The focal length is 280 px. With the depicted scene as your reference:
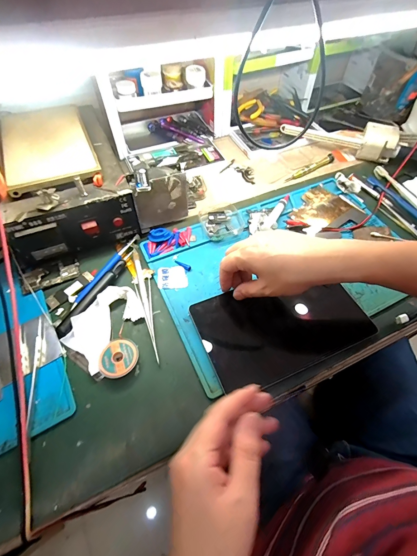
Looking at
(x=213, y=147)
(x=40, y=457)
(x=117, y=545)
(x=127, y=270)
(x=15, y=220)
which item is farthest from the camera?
(x=117, y=545)

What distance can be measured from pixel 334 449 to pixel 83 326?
42.9 centimetres

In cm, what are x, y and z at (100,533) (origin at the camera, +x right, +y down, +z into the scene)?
(-30.2, 71.9, 77.8)

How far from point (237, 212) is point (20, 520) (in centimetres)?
43.5

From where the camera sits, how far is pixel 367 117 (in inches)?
24.00

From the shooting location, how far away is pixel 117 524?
80.0cm

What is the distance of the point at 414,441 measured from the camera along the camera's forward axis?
45.9cm

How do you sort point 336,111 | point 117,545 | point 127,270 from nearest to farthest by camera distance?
point 127,270 → point 336,111 → point 117,545

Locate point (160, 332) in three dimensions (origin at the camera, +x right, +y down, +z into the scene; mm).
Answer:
(-59, 67, 346)

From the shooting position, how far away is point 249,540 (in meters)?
0.186

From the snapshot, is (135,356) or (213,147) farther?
(213,147)

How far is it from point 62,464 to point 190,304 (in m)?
0.211

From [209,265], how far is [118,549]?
0.896 m

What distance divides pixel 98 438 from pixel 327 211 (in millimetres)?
453

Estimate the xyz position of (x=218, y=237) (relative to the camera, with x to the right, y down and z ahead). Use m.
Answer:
(0.015, -0.061, 0.419)

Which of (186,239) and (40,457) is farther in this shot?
(186,239)

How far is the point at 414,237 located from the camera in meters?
0.431

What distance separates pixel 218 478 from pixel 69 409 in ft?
0.582

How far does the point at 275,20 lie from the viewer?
11.79 inches

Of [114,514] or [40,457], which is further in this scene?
[114,514]

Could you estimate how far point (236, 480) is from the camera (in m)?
0.200

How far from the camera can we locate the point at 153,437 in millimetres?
284

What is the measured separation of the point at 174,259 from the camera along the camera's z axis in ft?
1.330
